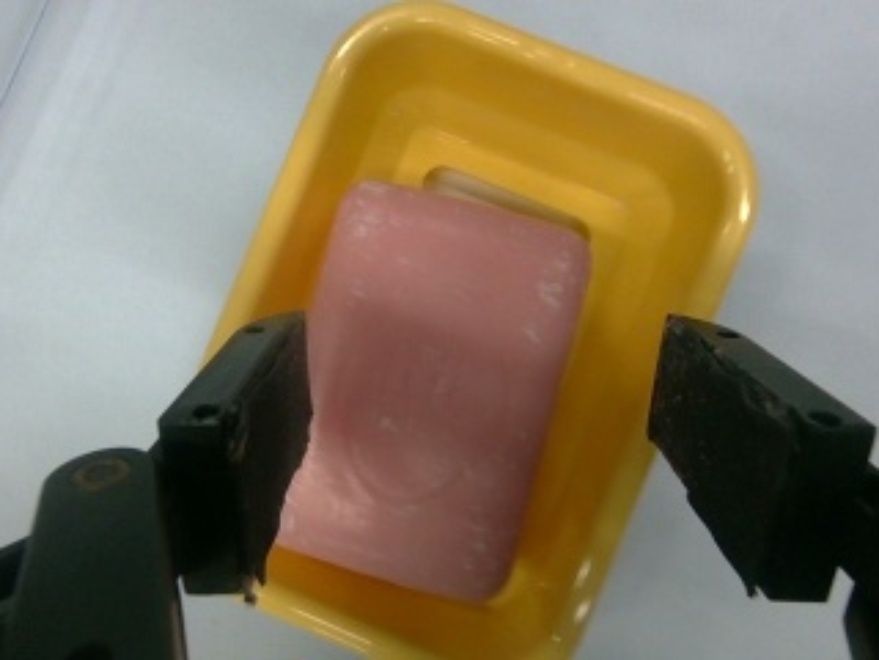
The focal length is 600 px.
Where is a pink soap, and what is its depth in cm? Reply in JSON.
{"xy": [438, 400], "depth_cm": 11.5}
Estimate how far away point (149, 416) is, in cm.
16.0
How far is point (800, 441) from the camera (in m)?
0.064
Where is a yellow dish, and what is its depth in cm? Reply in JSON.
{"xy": [679, 166], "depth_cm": 12.7}
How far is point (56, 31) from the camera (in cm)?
16.2
